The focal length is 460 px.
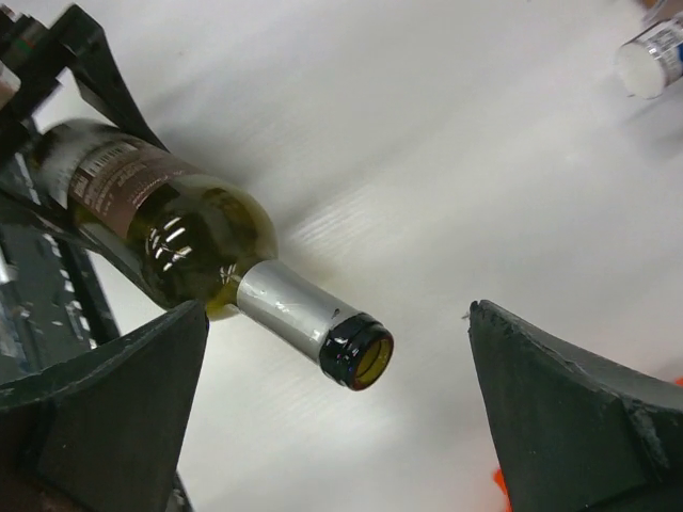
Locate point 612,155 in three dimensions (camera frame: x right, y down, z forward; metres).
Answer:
(0.177, -0.066, 0.300)

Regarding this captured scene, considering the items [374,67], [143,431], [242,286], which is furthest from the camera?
[374,67]

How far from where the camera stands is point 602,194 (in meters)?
0.30

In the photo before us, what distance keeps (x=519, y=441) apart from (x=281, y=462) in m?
0.23

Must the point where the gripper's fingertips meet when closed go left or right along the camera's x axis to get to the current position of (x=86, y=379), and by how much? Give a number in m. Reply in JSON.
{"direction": "left", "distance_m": 0.045}

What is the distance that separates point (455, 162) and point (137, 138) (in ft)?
0.68

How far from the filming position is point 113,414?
3.47 inches

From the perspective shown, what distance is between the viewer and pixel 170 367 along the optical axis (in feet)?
0.38

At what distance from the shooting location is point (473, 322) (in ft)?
0.48

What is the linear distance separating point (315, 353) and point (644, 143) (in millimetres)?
262

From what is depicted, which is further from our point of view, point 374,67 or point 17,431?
point 374,67

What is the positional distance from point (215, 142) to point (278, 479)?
251mm

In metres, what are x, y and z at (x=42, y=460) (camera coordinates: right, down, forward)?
(-0.044, 0.030, 0.068)

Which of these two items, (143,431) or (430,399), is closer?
(143,431)

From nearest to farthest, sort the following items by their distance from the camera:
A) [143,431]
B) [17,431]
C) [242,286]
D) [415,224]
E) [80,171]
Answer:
[17,431] → [143,431] → [242,286] → [80,171] → [415,224]

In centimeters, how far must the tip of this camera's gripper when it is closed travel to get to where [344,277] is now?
17.0

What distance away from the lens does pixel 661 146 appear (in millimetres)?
294

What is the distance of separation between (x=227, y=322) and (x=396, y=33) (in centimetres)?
25.0

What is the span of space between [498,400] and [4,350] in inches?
15.30

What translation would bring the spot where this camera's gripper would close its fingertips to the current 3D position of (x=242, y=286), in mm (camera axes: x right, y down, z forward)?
(-41, -4, 51)

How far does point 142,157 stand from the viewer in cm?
24.6

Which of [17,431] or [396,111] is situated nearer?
[17,431]

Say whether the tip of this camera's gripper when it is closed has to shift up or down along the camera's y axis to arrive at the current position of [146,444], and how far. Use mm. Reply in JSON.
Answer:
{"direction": "down", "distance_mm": 25}

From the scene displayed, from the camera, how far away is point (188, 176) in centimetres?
22.9

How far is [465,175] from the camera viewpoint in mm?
316

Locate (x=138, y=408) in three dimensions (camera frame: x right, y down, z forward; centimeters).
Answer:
(-4.4, 3.3, 9.9)

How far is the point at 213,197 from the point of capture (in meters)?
0.22
